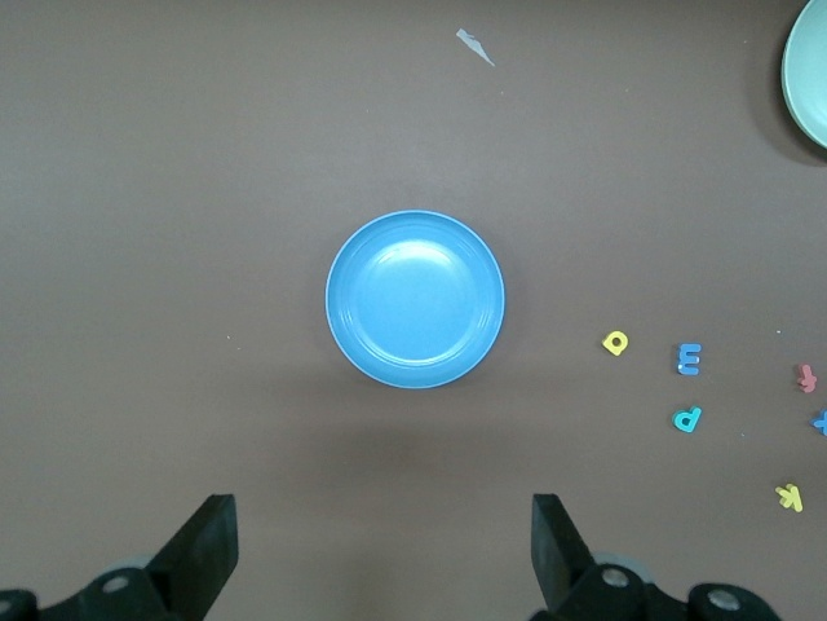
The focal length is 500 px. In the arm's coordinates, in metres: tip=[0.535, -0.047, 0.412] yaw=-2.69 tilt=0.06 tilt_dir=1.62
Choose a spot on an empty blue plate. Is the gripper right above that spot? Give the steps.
Empty blue plate: at (414, 298)
Going straight down, the gripper lands at: (416, 319)
Offset right in the picture ≈ -0.003 m
Offset up in the picture ≈ 0.025 m
Picture right, in the arm's axes = (cos(yaw), sin(yaw)) = (cos(-2.69), sin(-2.69)) = (-0.900, -0.436)
Picture up, in the arm's axes = (-sin(yaw), cos(yaw)) = (0.436, -0.900)
Move = offset right × picture right + offset up × picture up = -0.003 × (-0.900, -0.436) + 0.025 × (0.436, -0.900) = (0.014, -0.021) m
Goal = tip + move = (0.535, -0.047) + (0.014, -0.021) = (0.549, -0.068) m
Length of the move = √(0.014² + (-0.021)²) = 0.025 m
Lined up (within 0.02 m)? 0.025 ≥ 0.02, so no
